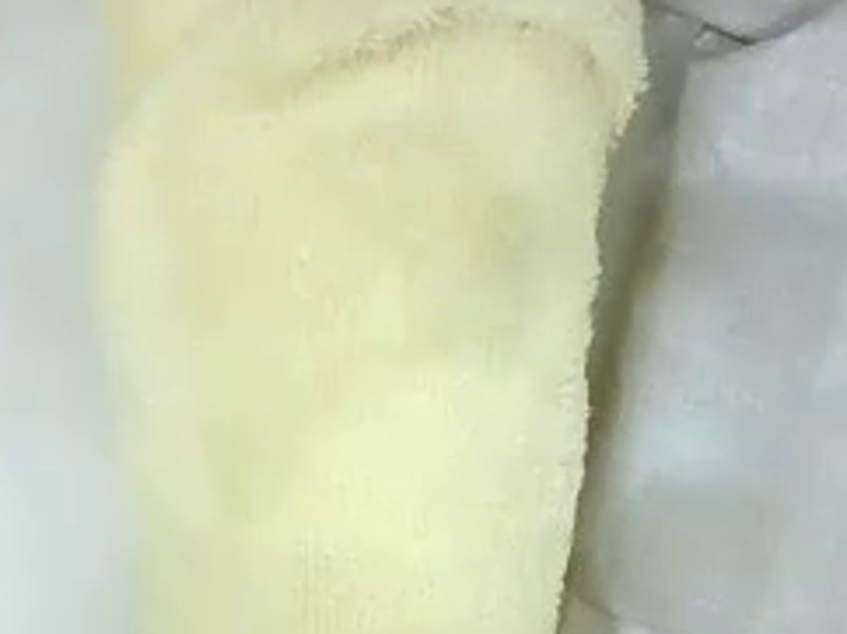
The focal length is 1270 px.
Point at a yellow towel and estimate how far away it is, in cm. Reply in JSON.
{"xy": [379, 61], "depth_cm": 15.0}
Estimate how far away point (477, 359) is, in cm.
16.6
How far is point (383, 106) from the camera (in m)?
0.152
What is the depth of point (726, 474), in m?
0.230
